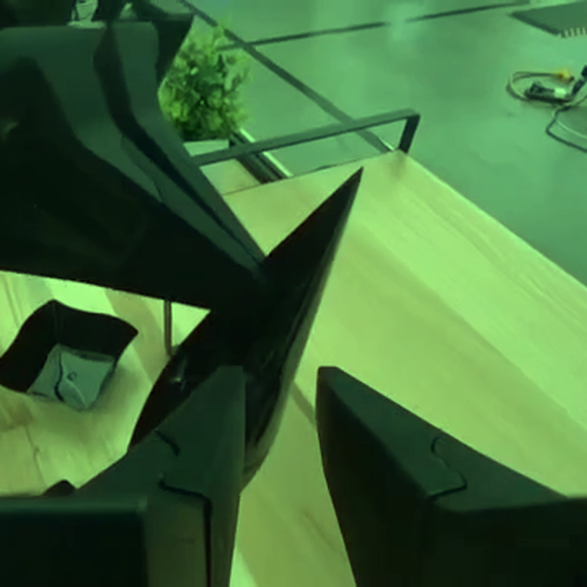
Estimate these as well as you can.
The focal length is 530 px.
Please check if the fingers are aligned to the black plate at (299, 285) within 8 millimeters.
no

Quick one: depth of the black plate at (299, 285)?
The camera is 114 millimeters from the black plate at (299, 285).

